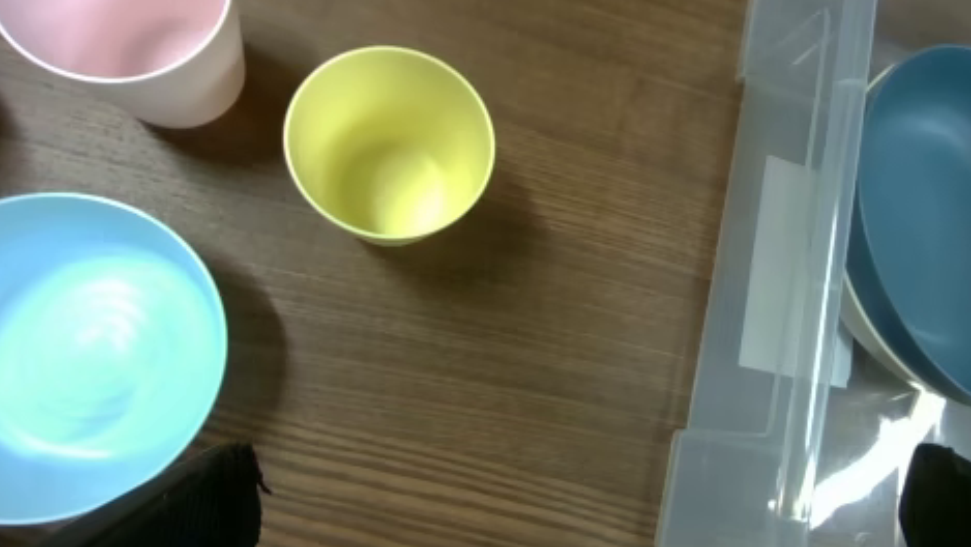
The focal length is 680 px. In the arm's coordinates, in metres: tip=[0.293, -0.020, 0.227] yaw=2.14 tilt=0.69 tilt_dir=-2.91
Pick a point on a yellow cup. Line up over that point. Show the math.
Yellow cup: at (388, 123)
Spot straight below the gripper: (447, 400)
Offset right in the picture ≈ -0.036 m
Offset up in the picture ≈ 0.126 m
Picture right, in the arm's axes = (cos(yaw), sin(yaw)) = (cos(2.14), sin(2.14)) = (-0.539, 0.842)
Picture up, in the arm's axes = (-sin(yaw), cos(yaw)) = (-0.842, -0.539)
Move = offset right × picture right + offset up × picture up = -0.036 × (-0.539, 0.842) + 0.126 × (-0.842, -0.539) = (-0.087, -0.098) m
New position = tip + move = (0.293, -0.020) + (-0.087, -0.098) = (0.206, -0.118) m
Distance to move = √((-0.087)² + (-0.098)²) = 0.131 m
Lined up to begin with (within 0.02 m)? 0.131 ≥ 0.02, so no
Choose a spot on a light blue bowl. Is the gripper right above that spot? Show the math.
Light blue bowl: at (71, 299)
Spot straight below the gripper: (447, 400)
Offset right in the picture ≈ -0.161 m
Offset up in the picture ≈ 0.042 m
Picture right, in the arm's axes = (cos(yaw), sin(yaw)) = (cos(2.14), sin(2.14)) = (-0.539, 0.842)
Picture up, in the arm's axes = (-sin(yaw), cos(yaw)) = (-0.842, -0.539)
Move = offset right × picture right + offset up × picture up = -0.161 × (-0.539, 0.842) + 0.042 × (-0.842, -0.539) = (0.051, -0.158) m
New position = tip + move = (0.293, -0.020) + (0.051, -0.158) = (0.344, -0.178) m
Distance to move = √(0.051² + (-0.158)²) = 0.166 m
Lined up (within 0.02 m)? 0.166 ≥ 0.02, so no
